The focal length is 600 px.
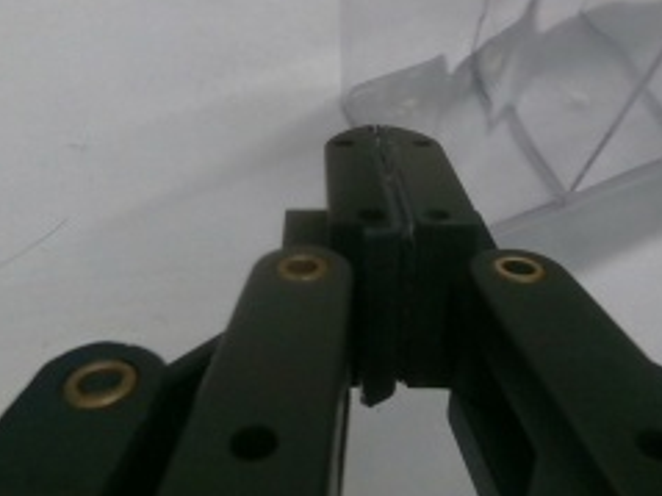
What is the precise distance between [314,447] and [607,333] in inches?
1.46

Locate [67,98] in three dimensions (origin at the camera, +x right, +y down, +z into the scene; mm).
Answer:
(-79, -45, 179)

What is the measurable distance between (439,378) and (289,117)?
0.348 feet

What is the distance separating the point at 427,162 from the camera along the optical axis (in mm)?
108

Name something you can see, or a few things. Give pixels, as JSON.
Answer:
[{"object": "clear box", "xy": [605, 29]}]

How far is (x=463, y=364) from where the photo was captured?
0.086 m

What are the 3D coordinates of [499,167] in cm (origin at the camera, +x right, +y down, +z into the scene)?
(4.7, -2.2, 16.7)

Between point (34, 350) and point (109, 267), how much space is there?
0.086 ft

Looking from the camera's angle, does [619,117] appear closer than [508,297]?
No

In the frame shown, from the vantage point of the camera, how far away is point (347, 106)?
17.7 centimetres

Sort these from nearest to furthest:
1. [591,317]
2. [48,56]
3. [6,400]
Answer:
[591,317] → [6,400] → [48,56]

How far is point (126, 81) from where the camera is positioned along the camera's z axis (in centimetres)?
18.2

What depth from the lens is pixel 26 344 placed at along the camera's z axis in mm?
145

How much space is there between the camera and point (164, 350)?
144mm

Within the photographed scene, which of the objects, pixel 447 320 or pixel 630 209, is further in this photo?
pixel 630 209

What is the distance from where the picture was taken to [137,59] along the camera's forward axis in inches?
7.34

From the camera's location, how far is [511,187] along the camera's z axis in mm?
165

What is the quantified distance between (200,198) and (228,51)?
54mm
